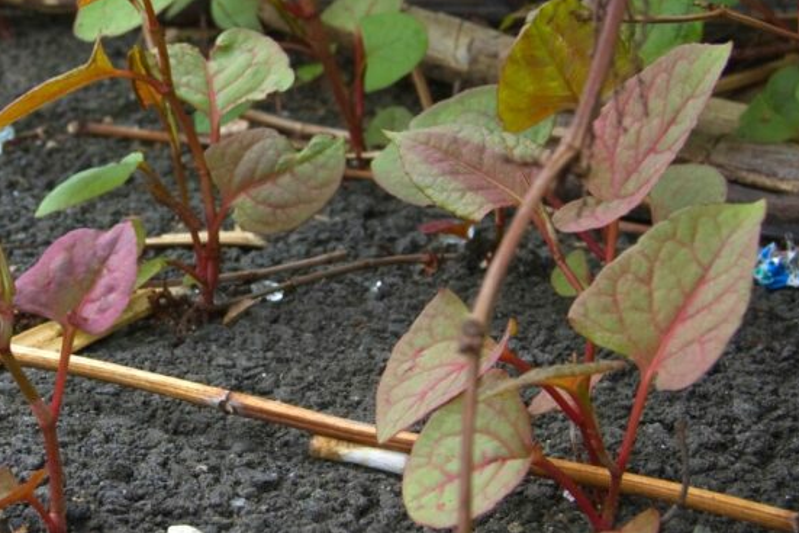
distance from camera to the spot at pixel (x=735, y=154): 84.4 centimetres
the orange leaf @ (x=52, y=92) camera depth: 66.8 centimetres
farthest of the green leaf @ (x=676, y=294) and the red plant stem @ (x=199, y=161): The red plant stem
